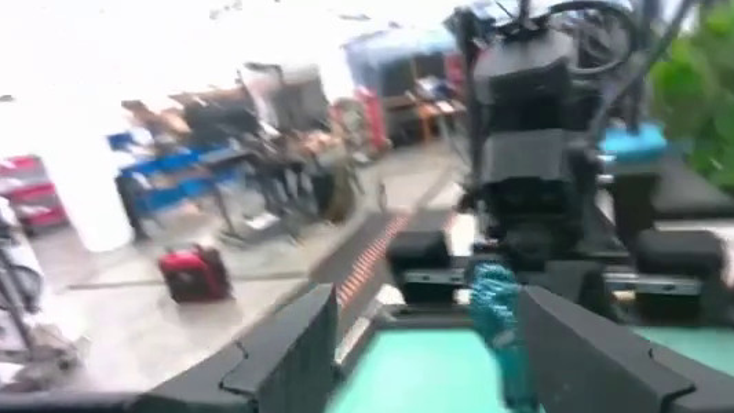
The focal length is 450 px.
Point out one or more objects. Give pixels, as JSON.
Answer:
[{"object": "teal cable", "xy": [500, 309]}]

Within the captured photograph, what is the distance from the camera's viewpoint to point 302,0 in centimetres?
575.2

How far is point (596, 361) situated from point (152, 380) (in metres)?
3.317

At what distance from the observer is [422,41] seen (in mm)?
5964

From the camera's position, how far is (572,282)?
236mm

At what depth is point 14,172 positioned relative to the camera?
5.389 metres

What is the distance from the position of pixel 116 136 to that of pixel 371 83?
3238mm

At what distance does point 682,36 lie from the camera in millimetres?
371

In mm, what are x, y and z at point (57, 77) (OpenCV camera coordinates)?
(-3397, -1410, 5101)

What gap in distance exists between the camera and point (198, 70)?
5716 mm

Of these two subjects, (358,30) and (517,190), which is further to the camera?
(358,30)

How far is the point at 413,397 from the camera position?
0.610 m

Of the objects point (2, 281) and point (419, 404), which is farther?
point (2, 281)

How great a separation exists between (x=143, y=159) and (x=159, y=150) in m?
0.221

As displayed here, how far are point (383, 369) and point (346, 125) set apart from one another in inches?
222.75

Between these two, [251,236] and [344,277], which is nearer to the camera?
[344,277]

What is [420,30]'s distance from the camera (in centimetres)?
591.2

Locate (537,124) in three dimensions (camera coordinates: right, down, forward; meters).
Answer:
(0.109, -0.052, 0.280)
